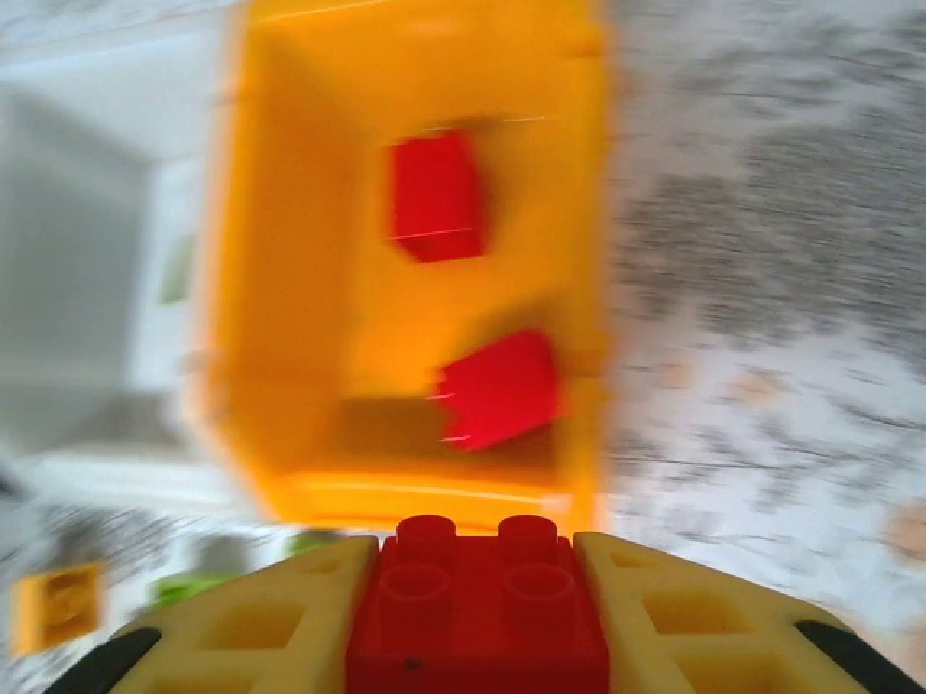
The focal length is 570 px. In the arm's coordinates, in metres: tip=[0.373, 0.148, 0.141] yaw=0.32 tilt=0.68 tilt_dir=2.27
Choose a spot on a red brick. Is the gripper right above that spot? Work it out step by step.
Red brick: pixel (478, 622)
Where the gripper would land: (474, 561)
Offset right in the picture ≈ 0.006 m
Offset up in the picture ≈ -0.004 m
Picture right, in the arm's axes = (cos(yaw), sin(yaw)) = (cos(0.32), sin(0.32)) = (0.949, 0.315)
Picture up, in the arm's axes = (-sin(yaw), cos(yaw)) = (-0.315, 0.949)
Move = offset right × picture right + offset up × picture up = 0.006 × (0.949, 0.315) + (-0.004) × (-0.315, 0.949) = (0.007, -0.002) m
New position = tip + move = (0.373, 0.148) + (0.007, -0.002) = (0.380, 0.146) m
Distance to move = √(0.007² + (-0.002)²) = 0.007 m
Lined up (within 0.02 m)? 0.007 < 0.02, so yes
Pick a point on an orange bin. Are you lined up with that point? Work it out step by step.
Orange bin: pixel (232, 289)
Where the gripper would land: (474, 561)
Offset right in the picture ≈ -0.091 m
Offset up in the picture ≈ 0.069 m
Picture right, in the arm's axes = (cos(yaw), sin(yaw)) = (cos(0.32), sin(0.32)) = (0.949, 0.315)
Picture up, in the arm's axes = (-sin(yaw), cos(yaw)) = (-0.315, 0.949)
Move = offset right × picture right + offset up × picture up = -0.091 × (0.949, 0.315) + 0.069 × (-0.315, 0.949) = (-0.108, 0.037) m
New position = tip + move = (0.373, 0.148) + (-0.108, 0.037) = (0.265, 0.185) m
Distance to move = √((-0.108)² + 0.037²) = 0.114 m
Lined up (within 0.02 m)? 0.114 ≥ 0.02, so no
